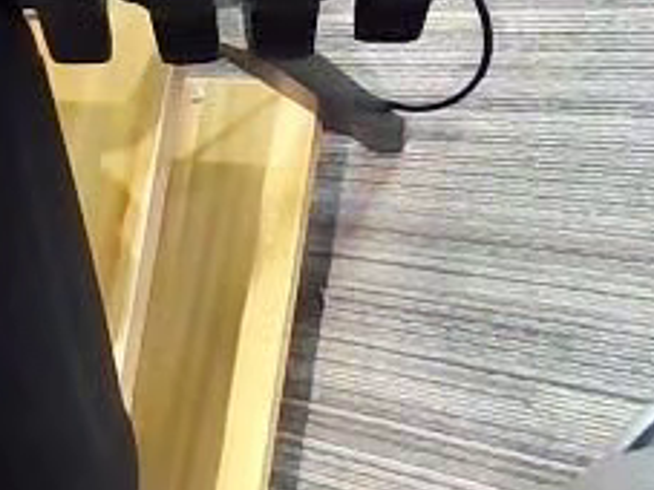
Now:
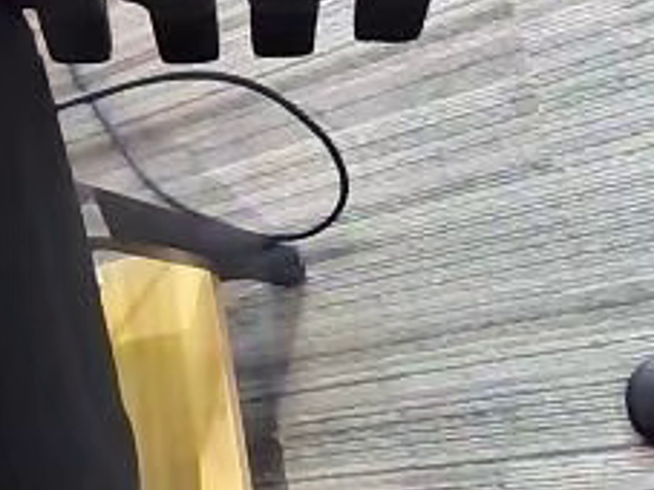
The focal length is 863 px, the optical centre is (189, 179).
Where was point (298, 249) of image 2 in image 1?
[406, 121]
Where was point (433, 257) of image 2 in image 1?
[541, 169]
